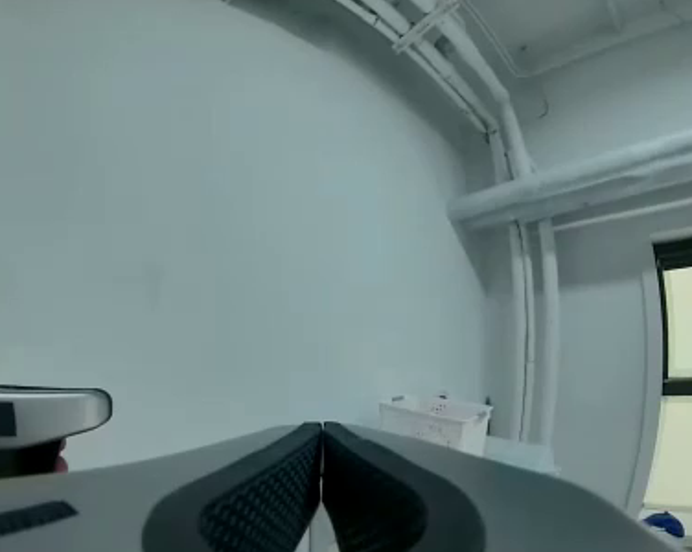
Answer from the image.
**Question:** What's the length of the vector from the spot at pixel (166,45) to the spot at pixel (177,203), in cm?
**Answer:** 65.9 cm

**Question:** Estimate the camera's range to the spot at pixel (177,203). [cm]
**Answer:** 73.8 cm

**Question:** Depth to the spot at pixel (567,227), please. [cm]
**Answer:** 157.4 cm

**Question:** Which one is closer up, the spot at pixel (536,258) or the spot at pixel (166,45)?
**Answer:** the spot at pixel (166,45)

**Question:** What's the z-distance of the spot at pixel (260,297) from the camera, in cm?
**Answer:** 87.6 cm

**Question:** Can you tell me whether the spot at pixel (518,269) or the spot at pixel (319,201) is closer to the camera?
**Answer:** the spot at pixel (319,201)

